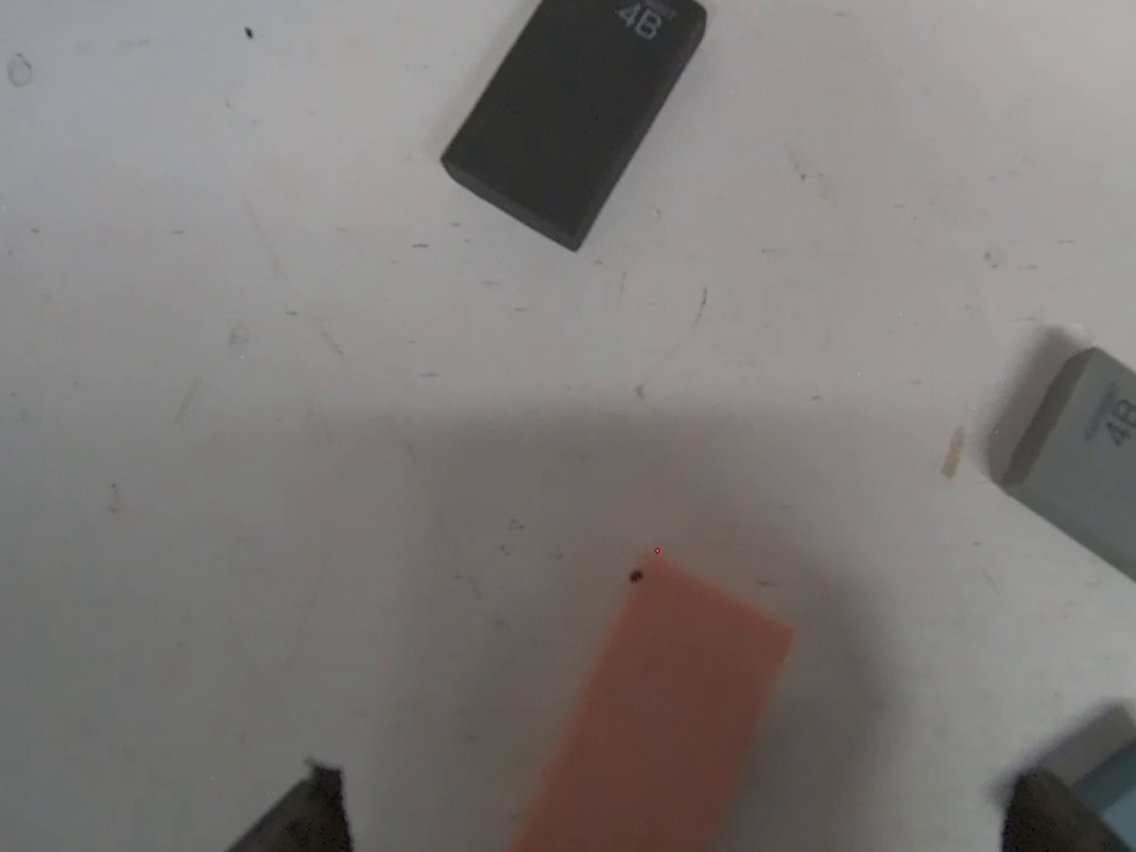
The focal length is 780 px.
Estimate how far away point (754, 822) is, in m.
0.116
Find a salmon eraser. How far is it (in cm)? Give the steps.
Position in the image: (654, 748)
Edges: (572, 713), (736, 787)
Size in the image = √((736 − 572)² + (787 − 713)²) = 180 px
Actual size ≈ 2.5 cm
Depth = focal length × actual size ÷ size in the image = 780 × 2.5 ÷ 180 = 10.8 cm
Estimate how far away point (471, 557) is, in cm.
12.2
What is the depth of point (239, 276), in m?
0.129
